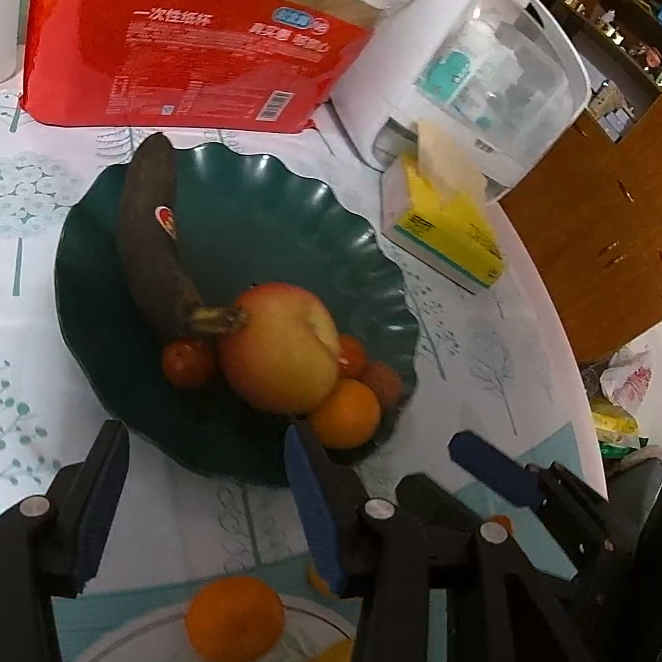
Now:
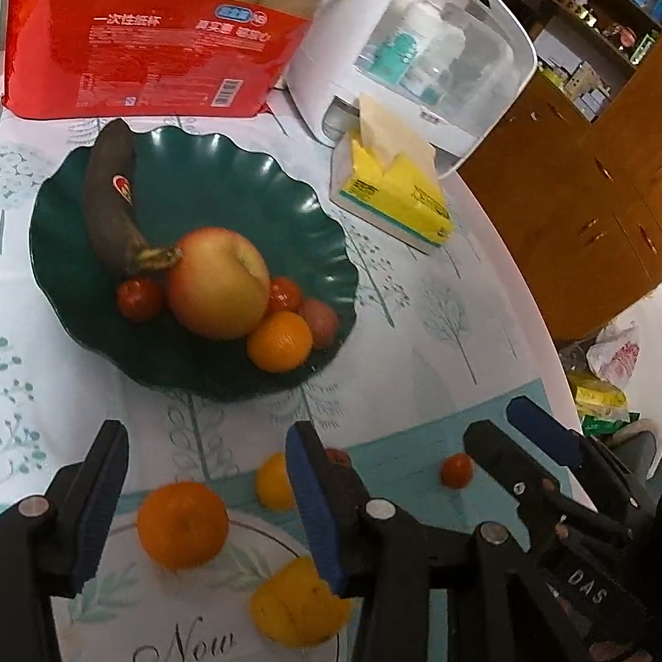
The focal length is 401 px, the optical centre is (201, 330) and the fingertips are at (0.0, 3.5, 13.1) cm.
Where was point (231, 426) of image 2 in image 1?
[286, 508]
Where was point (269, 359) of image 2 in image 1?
[334, 436]
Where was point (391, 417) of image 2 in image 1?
[440, 481]
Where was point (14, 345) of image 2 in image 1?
[36, 413]
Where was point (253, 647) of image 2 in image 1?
out of view
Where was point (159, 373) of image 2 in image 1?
[213, 457]
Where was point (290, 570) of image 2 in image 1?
[337, 649]
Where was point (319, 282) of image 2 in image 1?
[377, 335]
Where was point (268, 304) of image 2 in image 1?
[337, 376]
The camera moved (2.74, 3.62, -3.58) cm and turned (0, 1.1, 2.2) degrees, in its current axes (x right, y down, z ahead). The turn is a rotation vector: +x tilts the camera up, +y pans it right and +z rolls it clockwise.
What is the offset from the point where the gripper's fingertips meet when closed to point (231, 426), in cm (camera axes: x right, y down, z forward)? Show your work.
Same point in image 1: (286, 508)
Lens distortion: too large to triangulate
Estimated depth ~ 24.0 cm
Right of the camera ~ 1.8 cm
Down from the camera ~ 5.9 cm
From the fingertips = (right, down, depth) - fingertips = (1.8, 5.9, 24.0) - (0.0, 3.5, 13.1) = (1.8, 2.4, 10.9) cm
Would the fingertips close on that exact spot? no
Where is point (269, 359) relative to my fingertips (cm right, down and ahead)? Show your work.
Same point in image 1: (334, 436)
Lens distortion: too large to triangulate
Estimated depth ~ 23.2 cm
Right of the camera = (x - centre x) * depth / focal length = (269 - 201) * 23.2 / 401 = 3.9 cm
Down from the camera = (y - centre y) * depth / focal length = (359 - 330) * 23.2 / 401 = 1.7 cm
From the fingertips = (right, down, depth) - fingertips = (3.9, 1.7, 23.2) - (0.0, 3.5, 13.1) = (3.9, -1.8, 10.1) cm
Would the fingertips close on that exact spot? no
